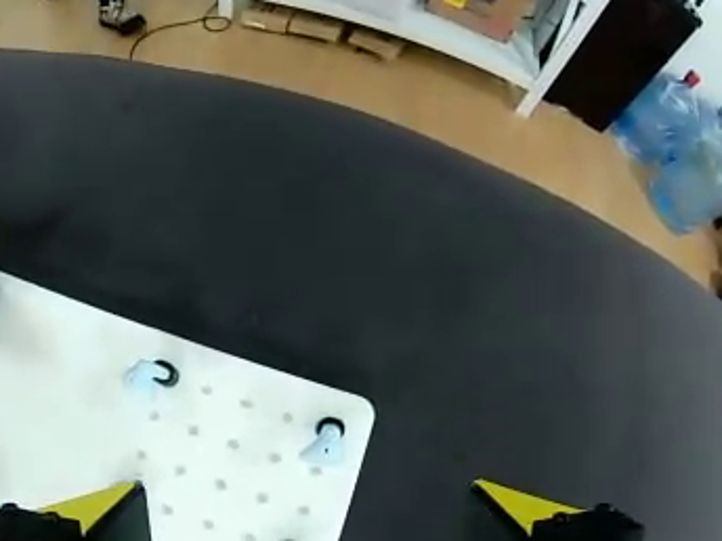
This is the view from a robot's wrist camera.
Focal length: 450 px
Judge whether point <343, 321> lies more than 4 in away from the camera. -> yes
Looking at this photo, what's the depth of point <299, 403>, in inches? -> 7.6 in
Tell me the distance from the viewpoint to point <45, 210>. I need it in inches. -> 8.4 in
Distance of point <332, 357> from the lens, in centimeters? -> 21.3 cm
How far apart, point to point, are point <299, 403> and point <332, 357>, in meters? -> 0.030 m
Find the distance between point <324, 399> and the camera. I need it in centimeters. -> 19.6 cm
